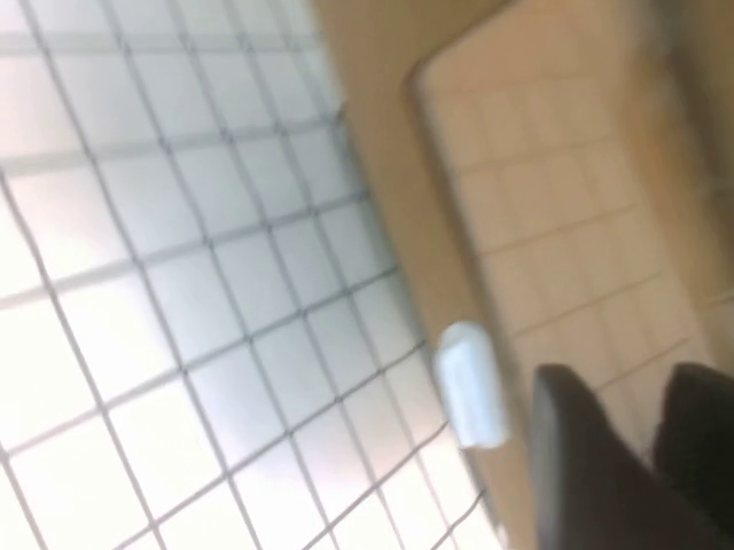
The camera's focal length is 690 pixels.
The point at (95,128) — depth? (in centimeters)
The point at (95,128) sits about 32 cm away.
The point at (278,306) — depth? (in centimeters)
The point at (278,306) sits about 37 cm away.
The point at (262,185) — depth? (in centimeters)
The point at (262,185) sits about 38 cm away.
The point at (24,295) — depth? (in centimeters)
The point at (24,295) sits about 27 cm away.
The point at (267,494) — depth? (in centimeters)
The point at (267,494) sits about 32 cm away.
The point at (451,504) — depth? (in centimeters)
The point at (451,504) sits about 41 cm away.
